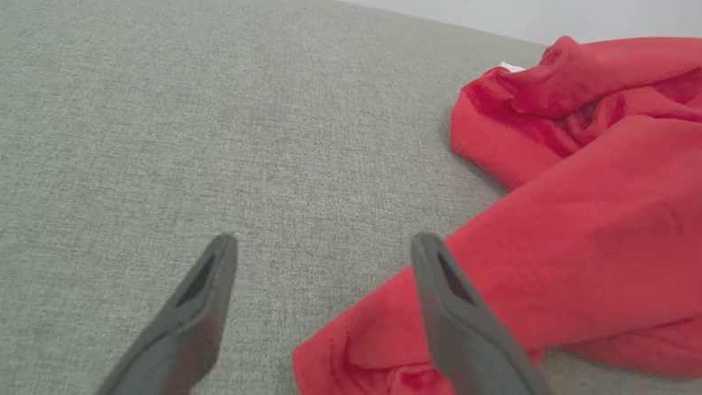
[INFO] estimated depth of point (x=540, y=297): 0.15 metres
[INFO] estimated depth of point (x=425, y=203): 0.21 metres
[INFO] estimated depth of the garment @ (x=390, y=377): 0.14 metres
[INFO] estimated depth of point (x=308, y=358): 0.14 metres
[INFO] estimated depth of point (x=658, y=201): 0.18 metres
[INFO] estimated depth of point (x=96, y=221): 0.16 metres
